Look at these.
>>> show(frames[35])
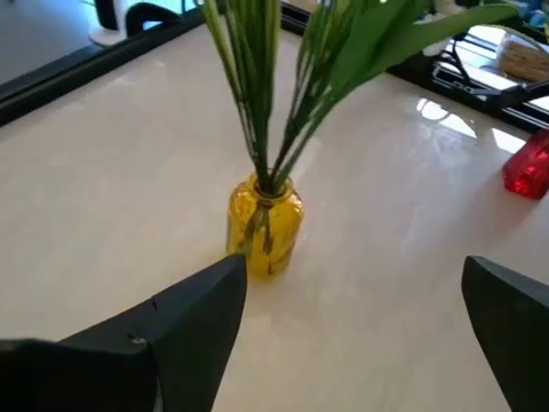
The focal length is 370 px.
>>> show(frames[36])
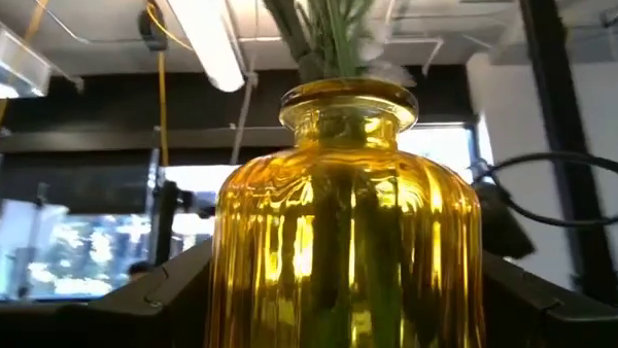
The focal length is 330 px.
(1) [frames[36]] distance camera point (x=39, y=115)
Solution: 2.94 m
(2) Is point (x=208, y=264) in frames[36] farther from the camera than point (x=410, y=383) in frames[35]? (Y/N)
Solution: N
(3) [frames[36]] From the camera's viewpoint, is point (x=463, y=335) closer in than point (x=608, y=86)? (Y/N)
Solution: Y
